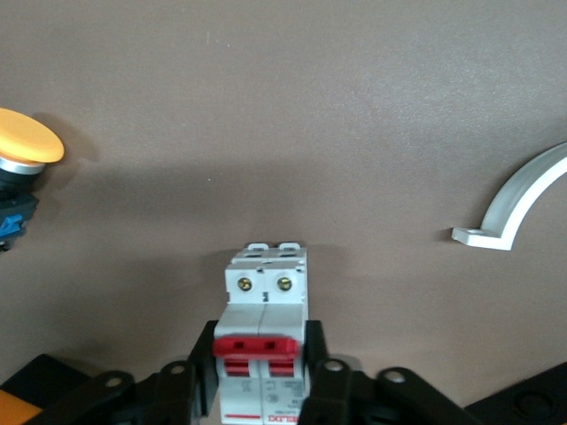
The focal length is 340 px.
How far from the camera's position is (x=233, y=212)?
0.192m

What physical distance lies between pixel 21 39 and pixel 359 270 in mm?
220

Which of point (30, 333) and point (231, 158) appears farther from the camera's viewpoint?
point (30, 333)

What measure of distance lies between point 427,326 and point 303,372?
0.098 m

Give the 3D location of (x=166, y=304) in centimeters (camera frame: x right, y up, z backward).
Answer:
(-7.2, -5.4, -20.4)

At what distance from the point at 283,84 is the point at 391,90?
0.055m

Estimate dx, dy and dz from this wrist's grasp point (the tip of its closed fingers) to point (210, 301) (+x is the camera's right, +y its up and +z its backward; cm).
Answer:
(-3.4, 0.8, -3.9)

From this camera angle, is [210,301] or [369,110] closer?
[369,110]

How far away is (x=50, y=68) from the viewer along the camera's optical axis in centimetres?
18.1

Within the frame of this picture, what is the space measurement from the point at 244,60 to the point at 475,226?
152 mm

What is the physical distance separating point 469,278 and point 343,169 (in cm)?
9.5

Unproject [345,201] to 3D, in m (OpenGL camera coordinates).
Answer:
(0.032, 0.007, -0.188)

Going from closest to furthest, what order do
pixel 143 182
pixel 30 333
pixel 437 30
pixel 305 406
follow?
1. pixel 305 406
2. pixel 437 30
3. pixel 143 182
4. pixel 30 333

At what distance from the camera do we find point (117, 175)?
19.1 cm

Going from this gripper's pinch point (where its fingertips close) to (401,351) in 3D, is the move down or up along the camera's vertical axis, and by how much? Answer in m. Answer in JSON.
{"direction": "down", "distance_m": 0.023}

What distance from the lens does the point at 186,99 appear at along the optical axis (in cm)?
18.1

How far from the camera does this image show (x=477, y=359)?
202 mm

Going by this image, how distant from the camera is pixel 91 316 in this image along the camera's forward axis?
0.684 feet

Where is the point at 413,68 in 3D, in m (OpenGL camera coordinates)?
(0.065, 0.074, -0.173)

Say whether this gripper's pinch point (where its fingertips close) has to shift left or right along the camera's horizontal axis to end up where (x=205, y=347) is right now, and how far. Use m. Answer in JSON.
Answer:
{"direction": "left", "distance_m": 0.021}

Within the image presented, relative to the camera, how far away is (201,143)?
0.608 feet

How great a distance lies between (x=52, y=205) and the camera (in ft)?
0.643

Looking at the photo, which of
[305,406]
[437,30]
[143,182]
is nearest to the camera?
[305,406]

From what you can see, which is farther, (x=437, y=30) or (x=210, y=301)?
(x=210, y=301)

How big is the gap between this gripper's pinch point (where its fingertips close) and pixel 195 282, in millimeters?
59

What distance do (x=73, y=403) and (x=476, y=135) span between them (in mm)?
204

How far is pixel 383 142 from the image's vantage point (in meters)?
0.181
